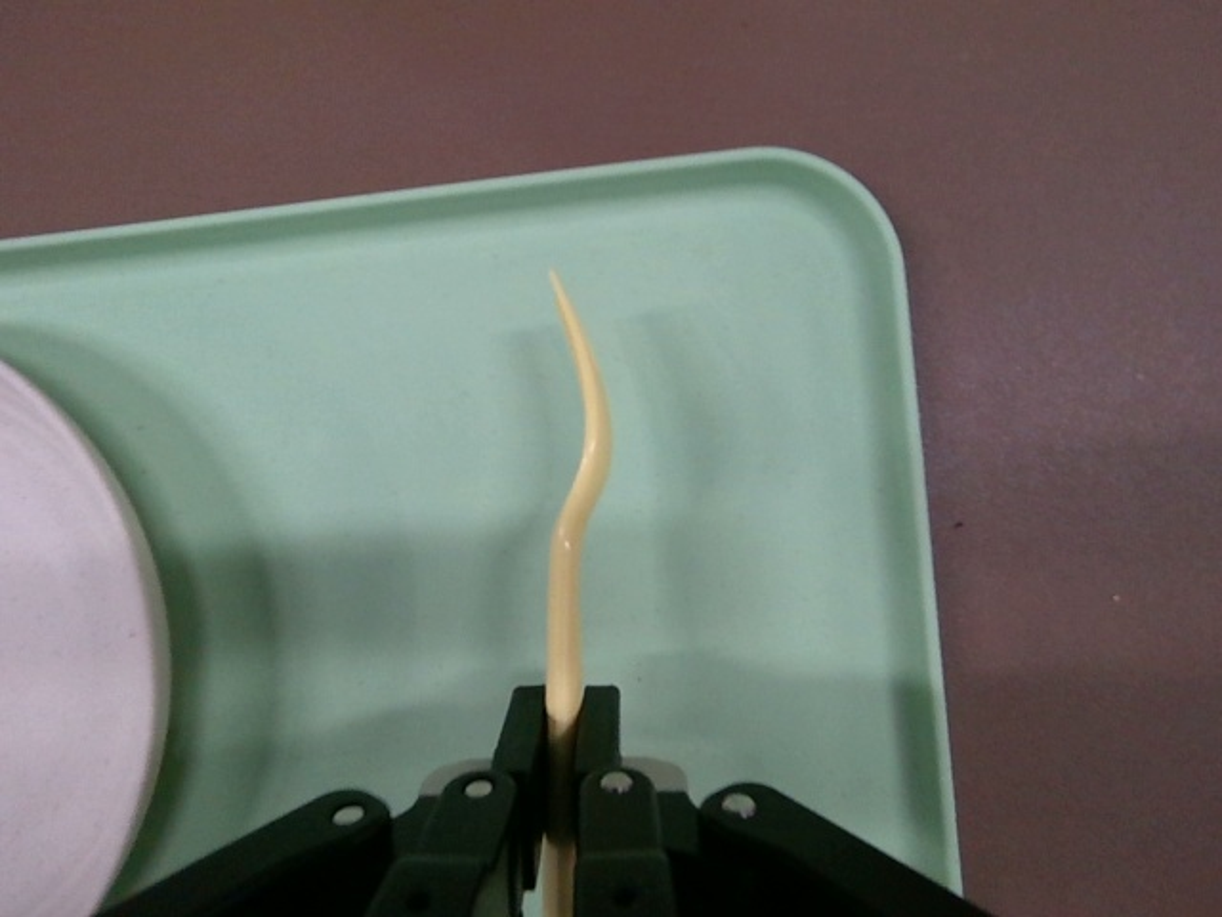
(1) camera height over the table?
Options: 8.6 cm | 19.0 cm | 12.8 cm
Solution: 19.0 cm
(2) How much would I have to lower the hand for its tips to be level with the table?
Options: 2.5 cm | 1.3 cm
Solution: 2.5 cm
